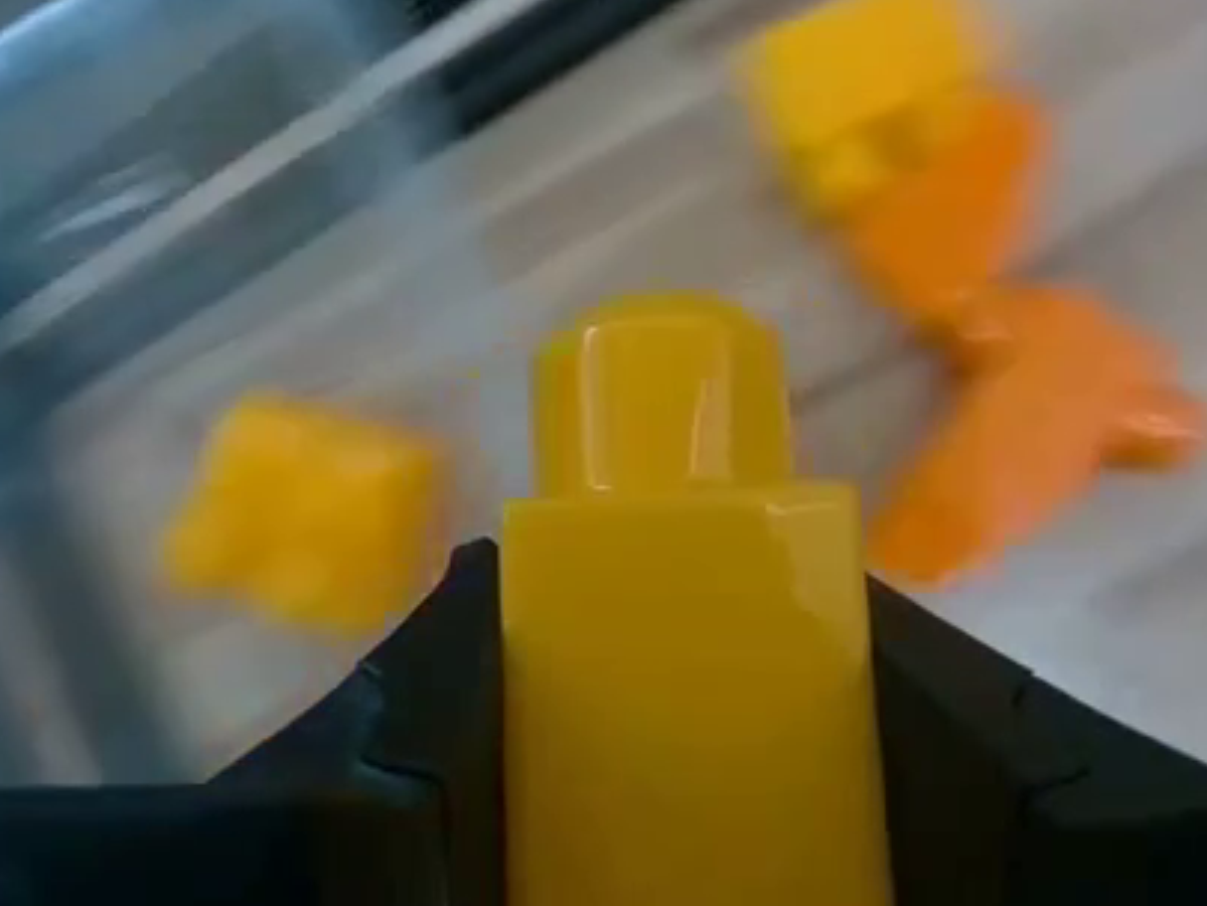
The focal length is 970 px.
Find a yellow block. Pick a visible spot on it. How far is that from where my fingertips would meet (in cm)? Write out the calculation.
Where the fingertips would meet: at (673, 592), depth ≈ 11.0 cm
Yellow block: at (680, 594), depth ≈ 8.0 cm
Ahead = object depth − fingertip depth = 8.0 − 11.0 = -3.0 cm
Right of the fingertips ≈ -0.2 cm
Down from the fingertips ≈ -0.5 cm
Total distance = √(ahead² + right² + down²) = √((-3.0)² + (-0.2)² + (-0.5)²) = 3.0 cm
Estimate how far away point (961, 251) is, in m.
0.273
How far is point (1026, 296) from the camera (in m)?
0.270
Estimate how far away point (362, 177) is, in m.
0.342
